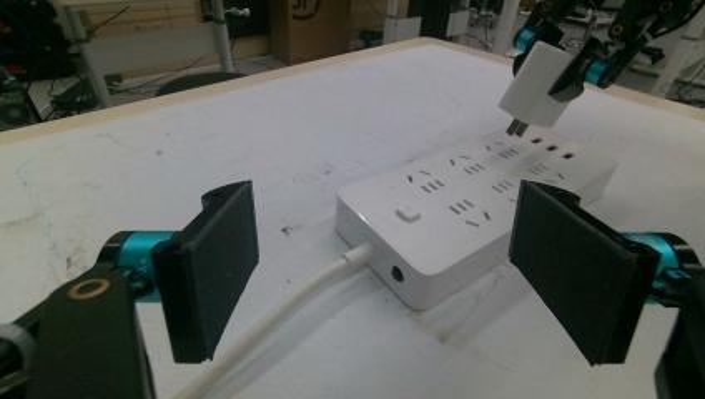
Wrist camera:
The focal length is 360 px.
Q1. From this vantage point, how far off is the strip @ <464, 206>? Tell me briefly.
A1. About 225 mm.

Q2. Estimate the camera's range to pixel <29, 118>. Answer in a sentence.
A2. It's about 1248 mm away.

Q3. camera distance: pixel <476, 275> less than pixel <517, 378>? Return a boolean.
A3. false

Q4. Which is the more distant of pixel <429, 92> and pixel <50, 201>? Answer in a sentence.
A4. Pixel <429, 92> is further away.

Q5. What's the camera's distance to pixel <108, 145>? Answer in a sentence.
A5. It's roughly 320 mm from the lens.

